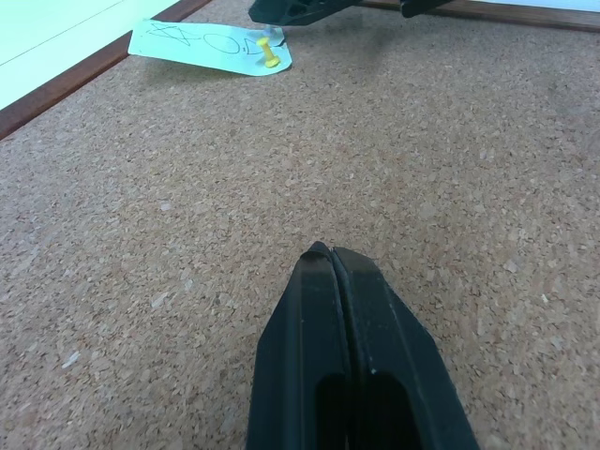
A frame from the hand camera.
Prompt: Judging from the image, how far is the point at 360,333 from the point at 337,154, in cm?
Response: 8.7

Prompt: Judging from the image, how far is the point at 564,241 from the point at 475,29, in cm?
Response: 13.6

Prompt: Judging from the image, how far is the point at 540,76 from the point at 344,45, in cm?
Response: 9.2

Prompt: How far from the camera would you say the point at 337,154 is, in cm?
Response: 13.9

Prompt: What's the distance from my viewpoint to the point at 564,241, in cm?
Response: 10.8

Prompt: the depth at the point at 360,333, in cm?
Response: 6.5

